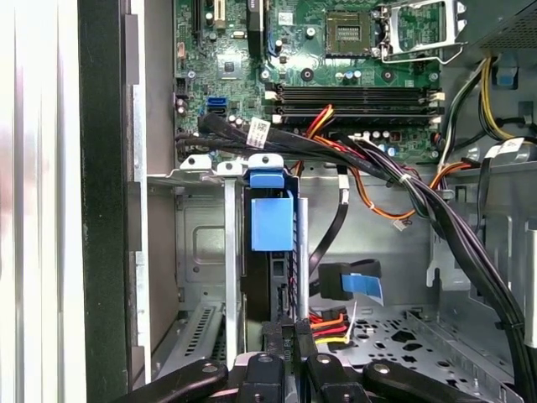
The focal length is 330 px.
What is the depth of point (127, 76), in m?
0.149
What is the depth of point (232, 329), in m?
0.169
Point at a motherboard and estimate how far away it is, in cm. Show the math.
Location: (273, 60)
Endpoints: (175, 81), (439, 81)
Apparent size = 439 - 175 = 264 px
True size ≈ 24.2 cm
Depth = focal length × true size / apparent size = 330 × 24.2 / 264 = 30.2 cm
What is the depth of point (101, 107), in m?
0.145
